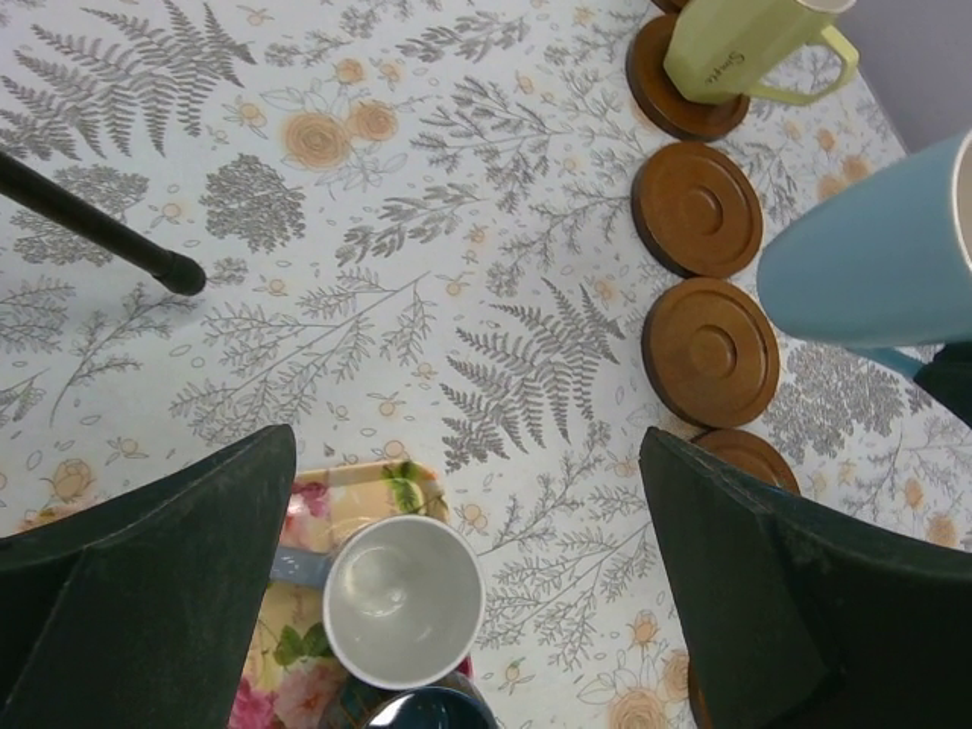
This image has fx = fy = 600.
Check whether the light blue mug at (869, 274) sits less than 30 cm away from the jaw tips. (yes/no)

yes

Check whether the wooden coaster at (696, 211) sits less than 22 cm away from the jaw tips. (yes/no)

no

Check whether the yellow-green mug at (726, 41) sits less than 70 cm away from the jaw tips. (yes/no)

yes

